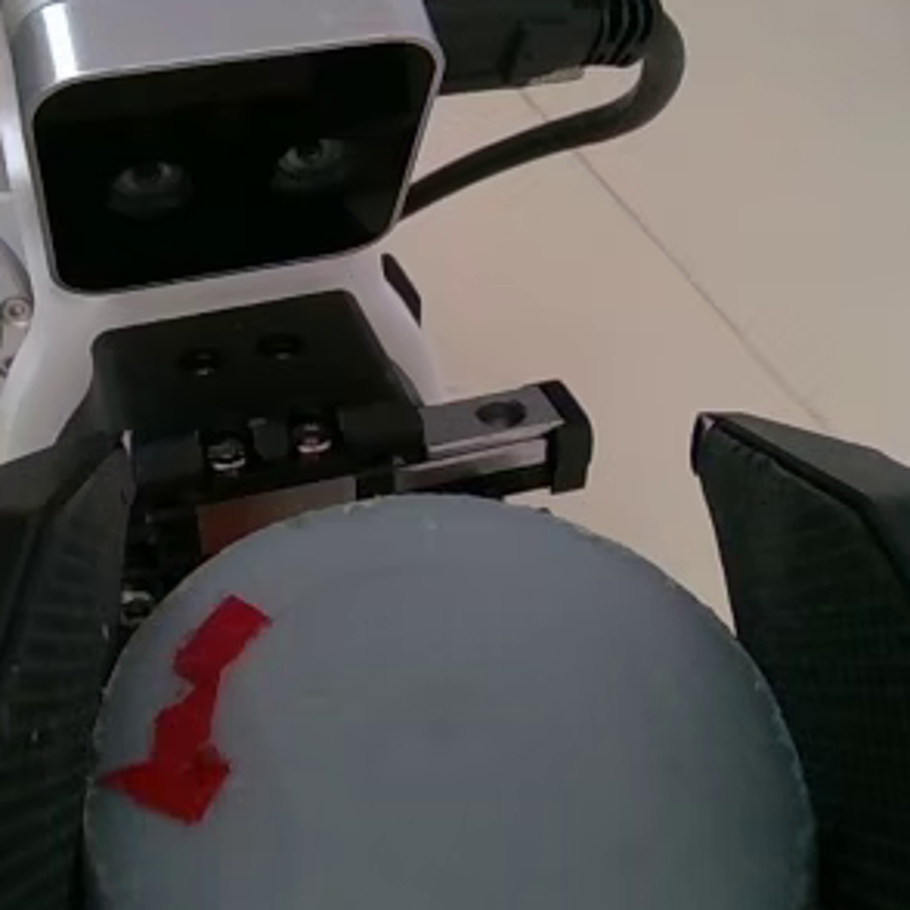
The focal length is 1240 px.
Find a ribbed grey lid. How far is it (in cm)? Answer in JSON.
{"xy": [437, 806], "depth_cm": 7.5}
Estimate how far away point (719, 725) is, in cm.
8.0
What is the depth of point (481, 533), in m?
0.093
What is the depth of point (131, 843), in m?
0.075
